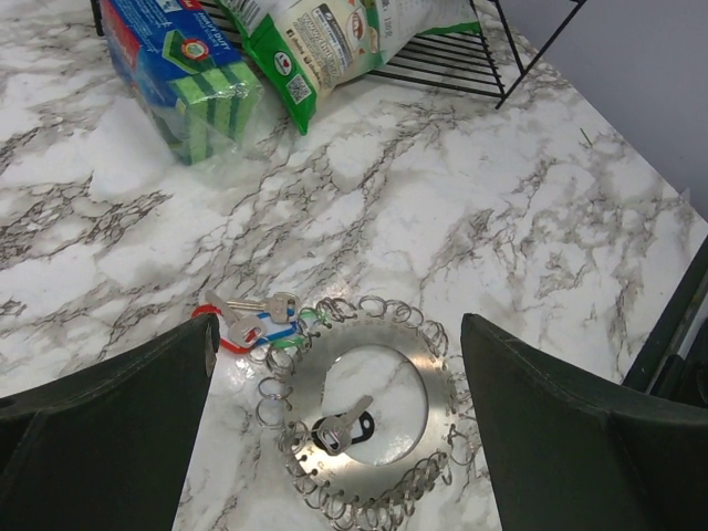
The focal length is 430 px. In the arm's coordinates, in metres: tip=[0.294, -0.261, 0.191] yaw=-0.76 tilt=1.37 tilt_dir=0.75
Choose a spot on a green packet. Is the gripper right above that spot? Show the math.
Green packet: at (311, 44)
Where the gripper would land: (265, 412)
Offset right in the image ≈ -0.003 m
Offset up in the image ≈ 0.280 m
Image right, in the arm's axes = (cos(yaw), sin(yaw)) = (cos(-0.76), sin(-0.76)) = (0.725, -0.689)
Image up, in the arm's axes = (-sin(yaw), cos(yaw)) = (0.689, 0.725)
Move = offset right * image right + offset up * image up = -0.003 * (0.725, -0.689) + 0.280 * (0.689, 0.725) = (0.191, 0.205) m
Target = tip + move = (0.294, -0.261) + (0.191, 0.205) = (0.485, -0.056) m
Distance to move = sqrt(0.191^2 + 0.205^2) = 0.280 m
Lined up (within 0.02 m)? 0.280 >= 0.02, so no
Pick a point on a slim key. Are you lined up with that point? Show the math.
Slim key: at (241, 326)
Where the gripper would land: (265, 412)
Offset right in the image ≈ -0.023 m
Offset up in the image ≈ 0.056 m
Image right, in the arm's axes = (cos(yaw), sin(yaw)) = (cos(-0.76), sin(-0.76)) = (0.725, -0.689)
Image up, in the arm's axes = (-sin(yaw), cos(yaw)) = (0.689, 0.725)
Move = offset right * image right + offset up * image up = -0.023 * (0.725, -0.689) + 0.056 * (0.689, 0.725) = (0.022, 0.056) m
Target = tip + move = (0.294, -0.261) + (0.022, 0.056) = (0.316, -0.205) m
Distance to move = sqrt(0.022^2 + 0.056^2) = 0.060 m
Lined up (within 0.02 m)? 0.060 >= 0.02, so no
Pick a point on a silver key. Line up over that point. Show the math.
Silver key: at (277, 304)
Where the gripper would land: (265, 412)
Offset right in the image ≈ 0.000 m
Offset up in the image ≈ 0.077 m
Image right, in the arm's axes = (cos(yaw), sin(yaw)) = (cos(-0.76), sin(-0.76)) = (0.725, -0.689)
Image up, in the arm's axes = (-sin(yaw), cos(yaw)) = (0.689, 0.725)
Move = offset right * image right + offset up * image up = 0.000 * (0.725, -0.689) + 0.077 * (0.689, 0.725) = (0.053, 0.056) m
Target = tip + move = (0.294, -0.261) + (0.053, 0.056) = (0.347, -0.205) m
Distance to move = sqrt(0.053^2 + 0.056^2) = 0.077 m
Lined up to begin with (within 0.02 m)? 0.077 >= 0.02, so no
